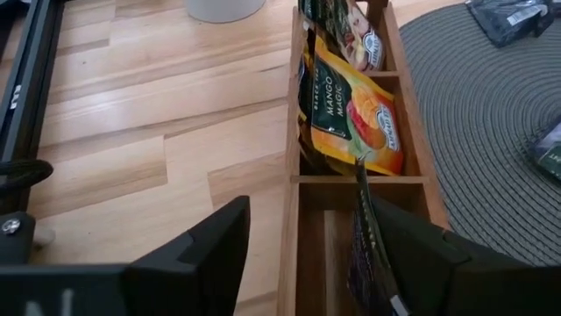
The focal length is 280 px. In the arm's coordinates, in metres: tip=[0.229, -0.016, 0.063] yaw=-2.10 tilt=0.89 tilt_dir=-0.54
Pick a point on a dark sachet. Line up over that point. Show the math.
Dark sachet: at (509, 18)
Going straight down, the gripper lands at: (303, 233)
Gap right in the picture ≈ 0.201 m
Gap up in the picture ≈ 0.205 m
Picture right, in the arm's axes = (cos(yaw), sin(yaw)) = (cos(-2.10), sin(-2.10)) = (-0.505, -0.863)
Picture up, in the arm's axes = (-sin(yaw), cos(yaw)) = (0.863, -0.505)
Move = gap right × picture right + gap up × picture up = 0.201 × (-0.505, -0.863) + 0.205 × (0.863, -0.505) = (0.075, -0.277) m
Target = tip + move = (0.229, -0.016) + (0.075, -0.277) = (0.304, -0.293) m
Length of the move = √(0.075² + (-0.277)²) = 0.287 m
Lined up before moving (within 0.02 m)? 0.287 ≥ 0.02, so no
